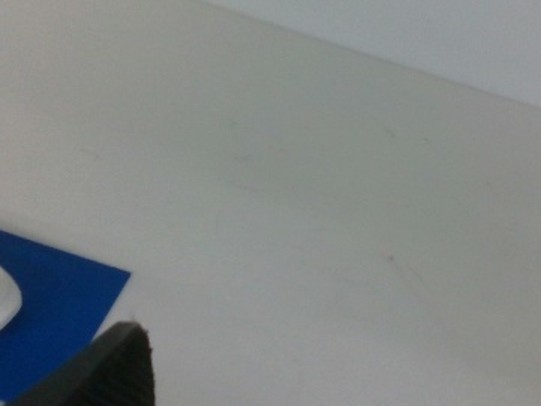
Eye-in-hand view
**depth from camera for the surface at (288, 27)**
64.6 centimeters

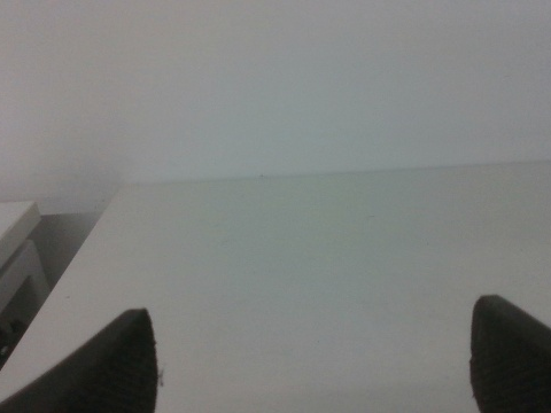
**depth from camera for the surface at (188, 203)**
61.5 centimeters

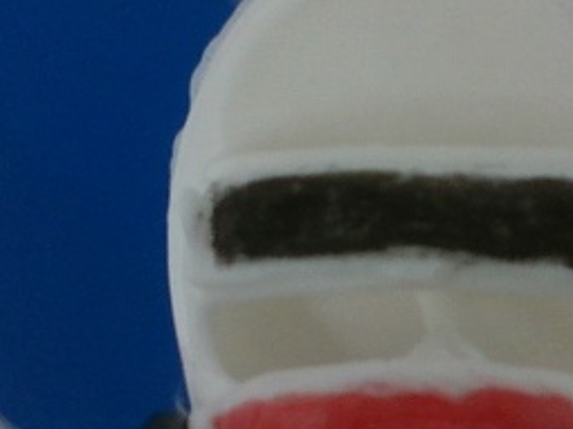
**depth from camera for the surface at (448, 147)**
9.4 centimeters

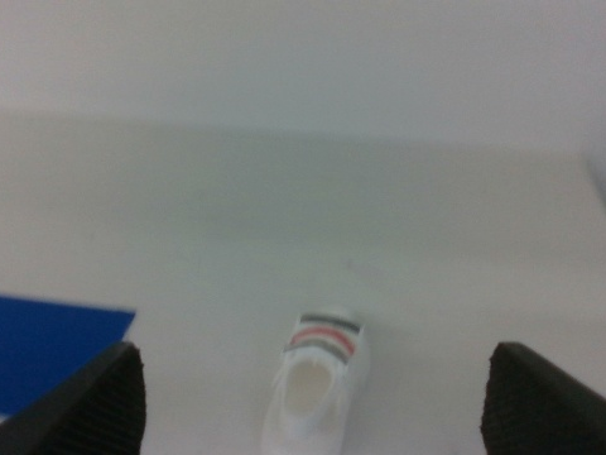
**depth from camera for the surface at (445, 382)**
38.3 centimeters

